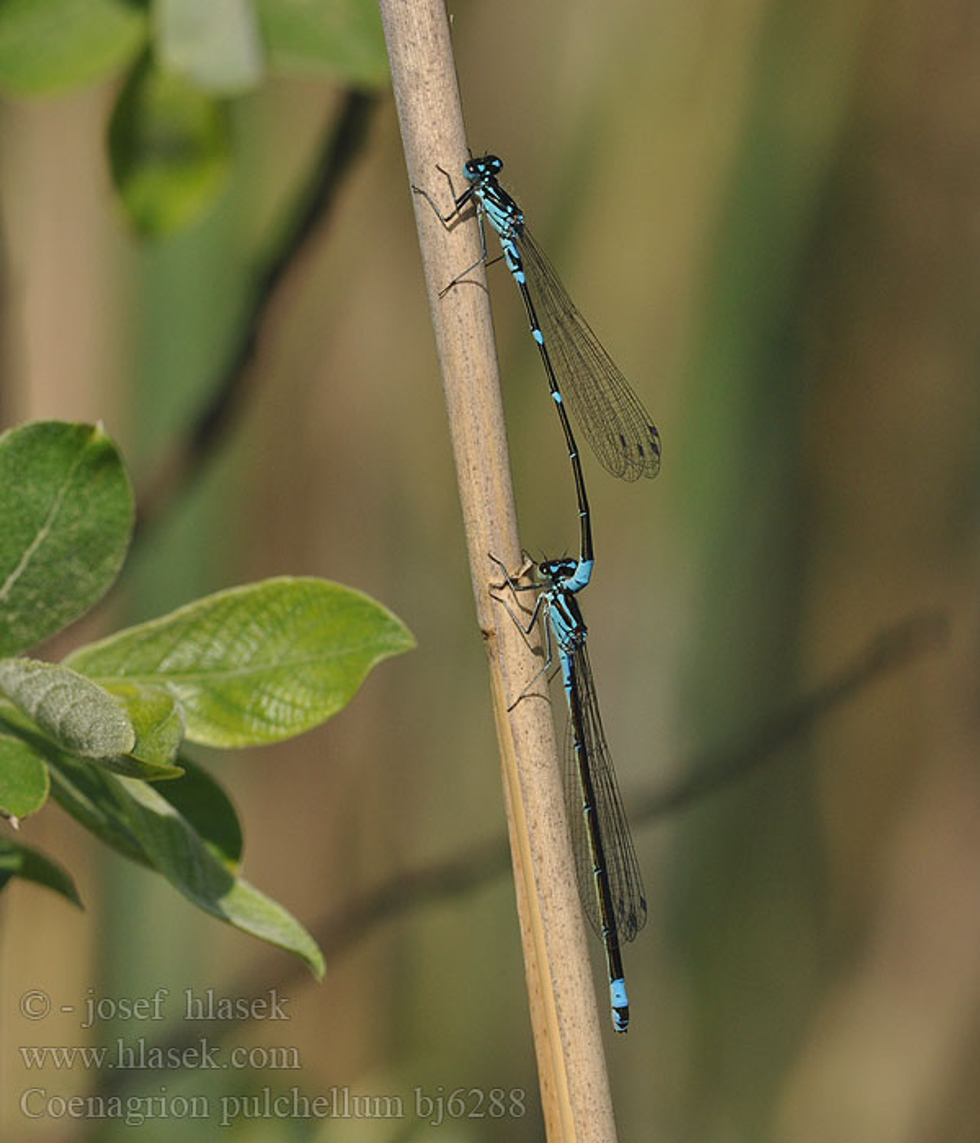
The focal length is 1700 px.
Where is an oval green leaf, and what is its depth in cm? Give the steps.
Position in the image: (255, 658)
Opposite edges: (75, 668), (412, 639)
Apparent span = sqrt((412 - 75)^2 + (668 - 639)^2) = 338 px
Real span: about 2.5 cm
Depth = focal length * real span / apparent span = 1700 * 2.5 / 338 = 12.6 cm
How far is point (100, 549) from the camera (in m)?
0.124
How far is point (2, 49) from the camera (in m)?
0.150
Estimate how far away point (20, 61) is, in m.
0.150
